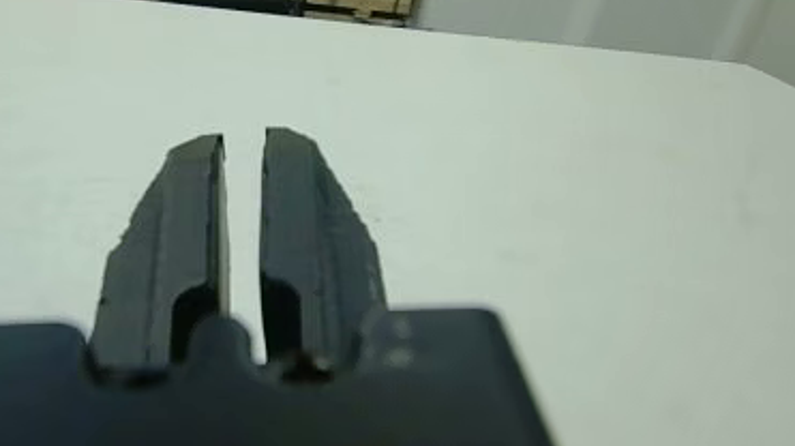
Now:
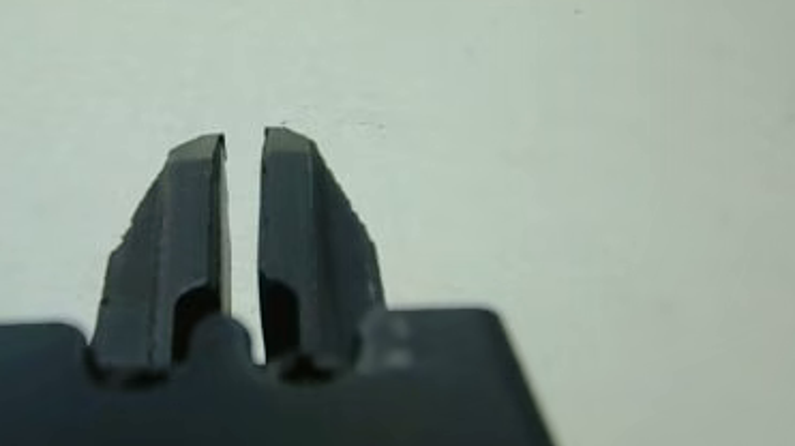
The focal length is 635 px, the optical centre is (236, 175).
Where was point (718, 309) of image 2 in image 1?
[729, 410]
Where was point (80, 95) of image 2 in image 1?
[76, 181]
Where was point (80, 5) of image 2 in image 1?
[65, 89]
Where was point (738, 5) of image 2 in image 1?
[677, 114]
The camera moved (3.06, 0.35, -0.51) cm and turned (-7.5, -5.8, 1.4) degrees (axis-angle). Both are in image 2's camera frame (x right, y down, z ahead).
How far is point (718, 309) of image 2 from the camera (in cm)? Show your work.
Same point in image 1: (729, 410)
Lens distortion: small
With the camera's turn undone = (729, 410) rotated by (7.5, 5.8, -1.4) degrees = (823, 322)
Shift in x = 823 − 718 = 105 px
Pixels from centre = 823 − 236 = 587 px
Depth = (focal length × move right − pixels from centre × move ahead) / shift = (635 × 3.06 − 587 × (-0.51)) / 105 = (1943.1 − (-299.37)) / 105 = 2242.47 / 105 = 21.4 cm
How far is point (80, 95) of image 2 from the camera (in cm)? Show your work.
Same point in image 1: (76, 181)
Lens distortion: small
With the camera's turn undone = (76, 181) rotated by (7.5, 5.8, -1.4) degrees = (141, 101)
Shift in x = 141 − 80 = 61 px
Pixels from centre = 141 − 236 = -95 px
Depth = (focal length × move right − pixels from centre × move ahead) / shift = (635 × 3.06 − (-95) × (-0.51)) / 61 = (1943.1 − 48.45) / 61 = 1894.65 / 61 = 31.1 cm
